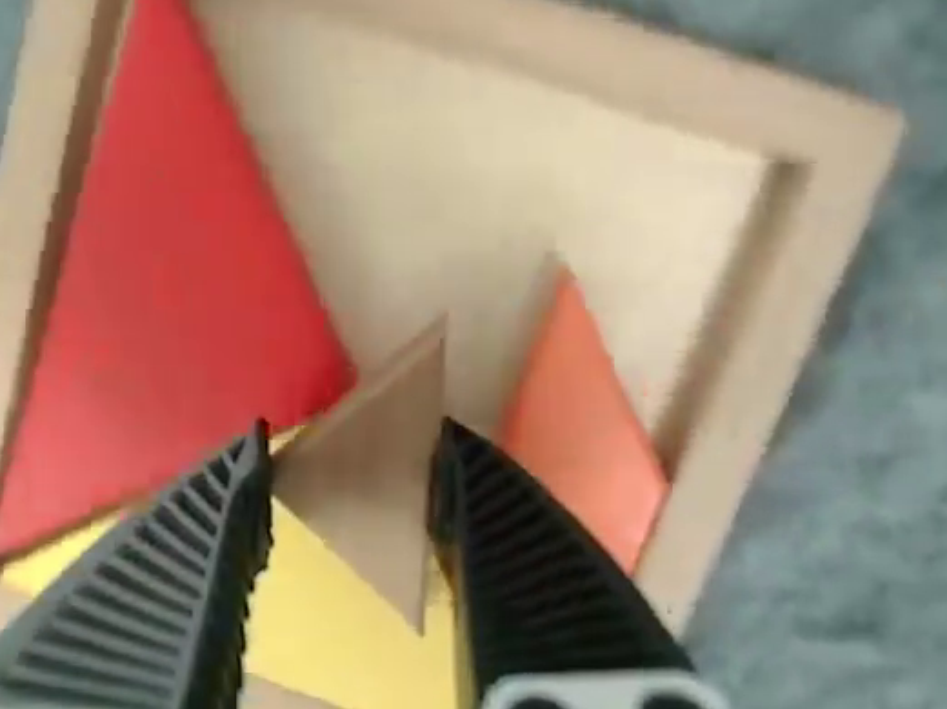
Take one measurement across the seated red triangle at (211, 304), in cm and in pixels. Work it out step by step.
Real span ~ 4.5 cm
Endpoints: (60, 261), (338, 340)
Span in pixels = sqrt((338 - 60)**2 + (340 - 261)**2) = 289 px
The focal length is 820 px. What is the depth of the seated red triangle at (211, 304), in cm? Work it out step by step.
Distance from the camera = focal length * real span / span in pixels = 820 * 4.5 / 289 = 12.8 cm
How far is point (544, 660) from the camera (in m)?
0.082
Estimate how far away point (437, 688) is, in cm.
13.2
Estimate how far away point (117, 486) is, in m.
0.133
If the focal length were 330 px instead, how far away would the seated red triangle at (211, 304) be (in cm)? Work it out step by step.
Distance from the camera = focal length * real span / span in pixels = 330 * 4.5 / 289 = 5.1 cm
